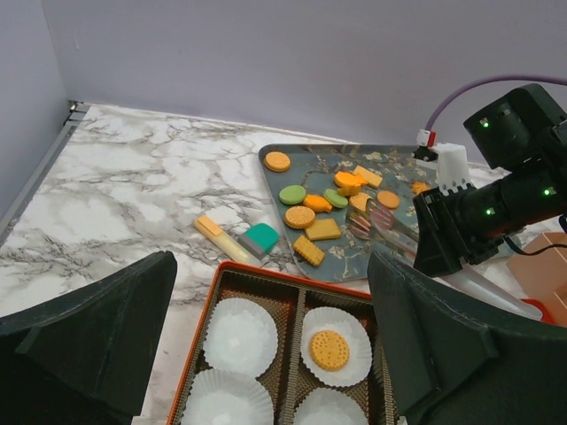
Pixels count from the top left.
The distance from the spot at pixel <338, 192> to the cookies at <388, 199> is 100 millimetres.
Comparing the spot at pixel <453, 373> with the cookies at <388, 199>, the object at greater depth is the cookies at <388, 199>.
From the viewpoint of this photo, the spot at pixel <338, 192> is 607 millimetres away.
